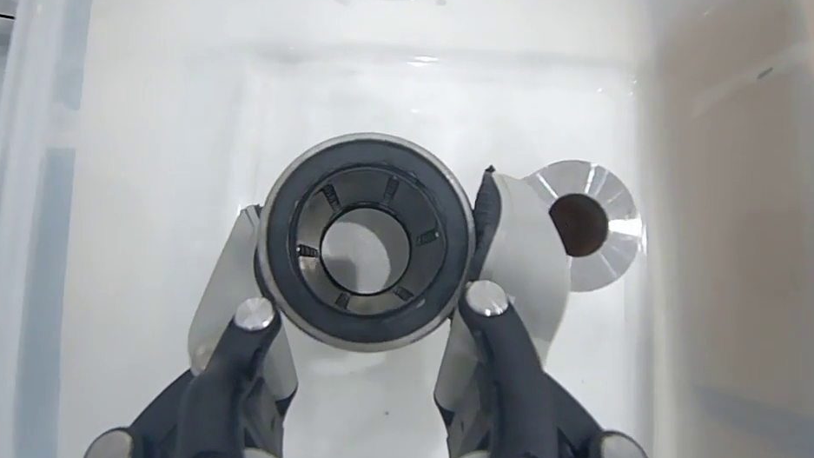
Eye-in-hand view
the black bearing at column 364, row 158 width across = 5.3 centimeters
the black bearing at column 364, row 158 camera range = 10.6 centimeters
